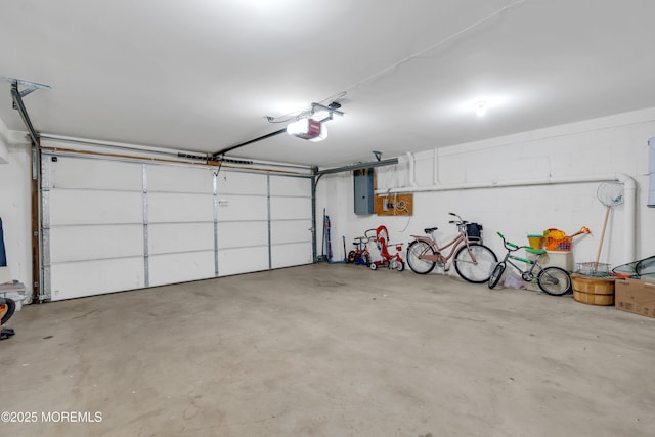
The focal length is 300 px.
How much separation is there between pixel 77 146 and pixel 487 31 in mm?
5811

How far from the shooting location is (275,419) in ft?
5.88

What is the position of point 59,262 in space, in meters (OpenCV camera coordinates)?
(-4.13, 0.68, 4.63)

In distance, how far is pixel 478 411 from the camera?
1.83 m

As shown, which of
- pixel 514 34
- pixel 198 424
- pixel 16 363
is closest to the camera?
pixel 198 424

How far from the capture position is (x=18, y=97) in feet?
9.45

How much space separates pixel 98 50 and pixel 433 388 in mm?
3482

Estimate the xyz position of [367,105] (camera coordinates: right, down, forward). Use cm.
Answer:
(48, -133, 354)

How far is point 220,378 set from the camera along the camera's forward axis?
2250 mm

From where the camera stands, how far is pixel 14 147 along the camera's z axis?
4.38 metres

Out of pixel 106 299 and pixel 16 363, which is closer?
pixel 16 363

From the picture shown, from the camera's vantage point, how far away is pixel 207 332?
3.17 metres

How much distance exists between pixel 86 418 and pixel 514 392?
2.74 m

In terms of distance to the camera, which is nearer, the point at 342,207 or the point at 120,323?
the point at 120,323

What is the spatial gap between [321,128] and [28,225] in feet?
15.1

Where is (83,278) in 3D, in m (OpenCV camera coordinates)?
(-3.90, 0.97, 4.80)

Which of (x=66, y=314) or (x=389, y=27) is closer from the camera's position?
(x=389, y=27)

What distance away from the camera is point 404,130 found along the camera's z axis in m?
4.63

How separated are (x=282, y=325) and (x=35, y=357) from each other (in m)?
2.20

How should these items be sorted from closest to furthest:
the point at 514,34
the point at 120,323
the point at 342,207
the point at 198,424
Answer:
1. the point at 198,424
2. the point at 514,34
3. the point at 120,323
4. the point at 342,207

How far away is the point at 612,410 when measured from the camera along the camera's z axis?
71.6 inches

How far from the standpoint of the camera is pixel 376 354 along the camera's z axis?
2.59m

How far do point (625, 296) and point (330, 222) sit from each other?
572cm
